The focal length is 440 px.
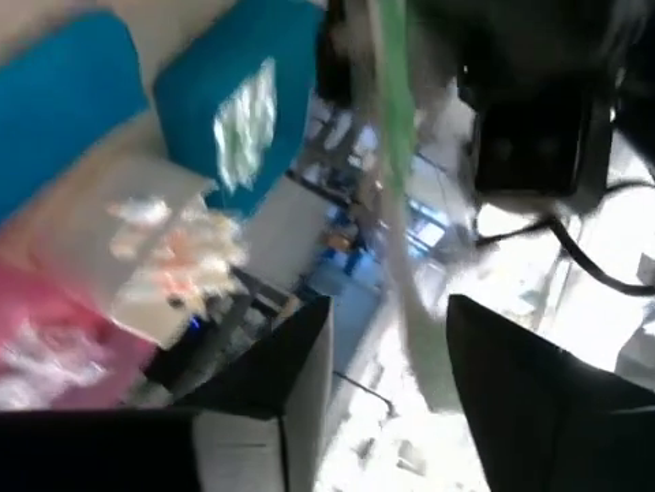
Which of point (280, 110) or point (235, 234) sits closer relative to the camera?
point (235, 234)

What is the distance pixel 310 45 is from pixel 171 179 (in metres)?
0.22

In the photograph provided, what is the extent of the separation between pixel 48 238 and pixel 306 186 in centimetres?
381.9

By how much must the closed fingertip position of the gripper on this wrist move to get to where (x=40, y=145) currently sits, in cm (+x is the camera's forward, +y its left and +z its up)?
(19.0, 20.3, 8.3)

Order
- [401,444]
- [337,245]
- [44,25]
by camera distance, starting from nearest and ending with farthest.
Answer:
[44,25], [401,444], [337,245]

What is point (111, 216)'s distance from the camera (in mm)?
358

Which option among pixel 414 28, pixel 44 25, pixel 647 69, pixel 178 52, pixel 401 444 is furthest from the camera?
pixel 401 444

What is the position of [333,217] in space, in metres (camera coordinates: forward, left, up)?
(4.140, -0.064, 0.260)

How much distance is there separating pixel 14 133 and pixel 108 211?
93mm

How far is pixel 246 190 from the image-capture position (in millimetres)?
598

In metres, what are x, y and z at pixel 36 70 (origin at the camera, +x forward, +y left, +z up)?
(0.266, 0.168, 0.101)

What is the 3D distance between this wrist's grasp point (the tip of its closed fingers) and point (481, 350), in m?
0.03

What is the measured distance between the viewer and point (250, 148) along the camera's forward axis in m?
0.55

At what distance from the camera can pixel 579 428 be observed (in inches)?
2.10

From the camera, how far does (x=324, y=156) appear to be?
11.886ft

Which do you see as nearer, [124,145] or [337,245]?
[124,145]

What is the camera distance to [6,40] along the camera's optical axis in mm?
243

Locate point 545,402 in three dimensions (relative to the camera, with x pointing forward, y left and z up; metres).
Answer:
(0.061, -0.031, -0.022)

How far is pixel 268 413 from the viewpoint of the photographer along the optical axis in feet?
0.19

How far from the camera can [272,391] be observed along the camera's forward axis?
0.06 metres

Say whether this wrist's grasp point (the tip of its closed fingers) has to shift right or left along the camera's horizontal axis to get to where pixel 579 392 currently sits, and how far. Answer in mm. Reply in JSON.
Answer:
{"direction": "right", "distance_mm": 17}

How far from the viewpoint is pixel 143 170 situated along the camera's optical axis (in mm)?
375

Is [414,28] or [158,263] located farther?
[158,263]

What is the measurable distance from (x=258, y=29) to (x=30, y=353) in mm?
327

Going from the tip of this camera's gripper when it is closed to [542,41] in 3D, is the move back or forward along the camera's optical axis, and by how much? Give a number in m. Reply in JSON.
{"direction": "forward", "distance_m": 0.024}

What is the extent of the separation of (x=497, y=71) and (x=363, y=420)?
136.70 inches

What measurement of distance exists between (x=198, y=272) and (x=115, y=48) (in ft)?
0.73
